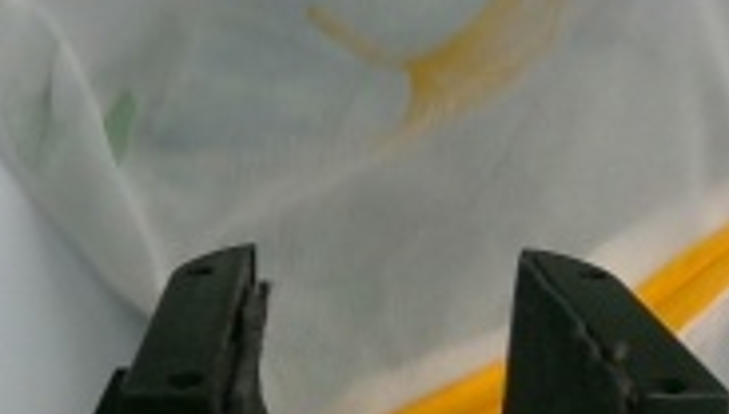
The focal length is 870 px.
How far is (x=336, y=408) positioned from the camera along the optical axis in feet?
0.492

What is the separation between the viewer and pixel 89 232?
0.883 ft

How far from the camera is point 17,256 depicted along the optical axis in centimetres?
27.6

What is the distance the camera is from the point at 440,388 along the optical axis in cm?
15.0

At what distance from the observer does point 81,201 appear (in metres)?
0.271

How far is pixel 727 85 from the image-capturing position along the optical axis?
21.3 centimetres
